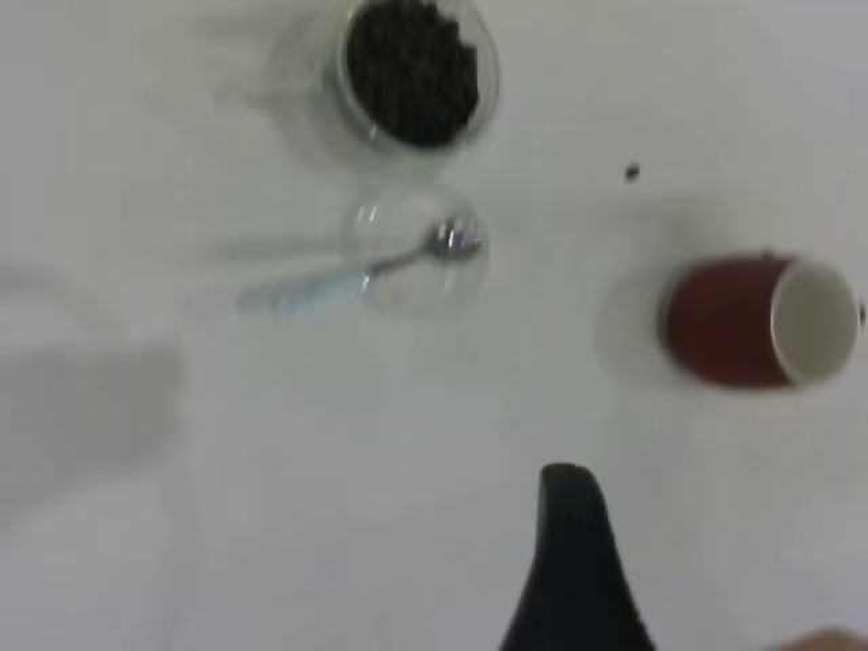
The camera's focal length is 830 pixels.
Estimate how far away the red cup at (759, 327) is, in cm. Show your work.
Physical size ~ 8.3 cm
Edges: (759, 254), (759, 388)
Size in pixels = 388 - 254 = 134 px
Depth = focal length * physical size / size in pixels = 830 * 8.3 / 134 = 51.4 cm
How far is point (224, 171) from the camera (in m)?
0.44
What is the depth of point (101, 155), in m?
0.41
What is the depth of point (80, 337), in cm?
41.0
